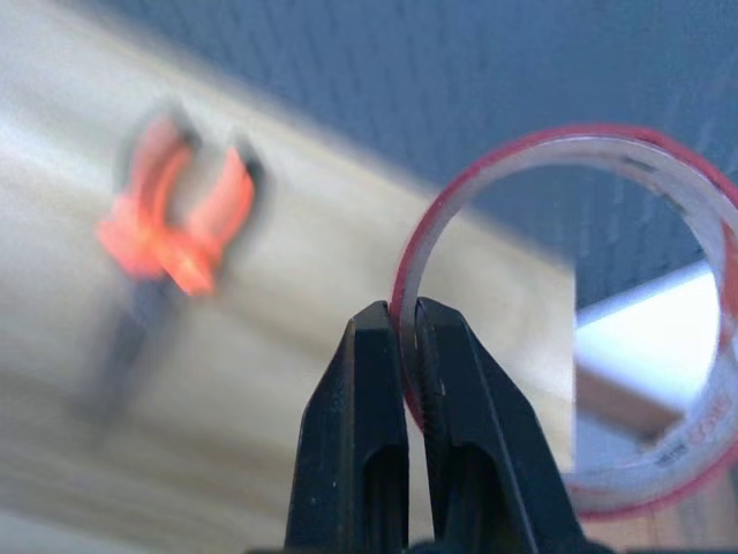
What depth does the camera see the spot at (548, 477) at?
approximately 6.1 centimetres

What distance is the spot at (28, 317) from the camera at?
approximately 18.8 centimetres

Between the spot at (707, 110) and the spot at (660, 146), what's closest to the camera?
the spot at (660, 146)

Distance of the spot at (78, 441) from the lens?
approximately 17.9 centimetres

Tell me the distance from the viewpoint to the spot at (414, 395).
approximately 8.6 centimetres

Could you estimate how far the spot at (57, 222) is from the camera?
approximately 20.8 centimetres

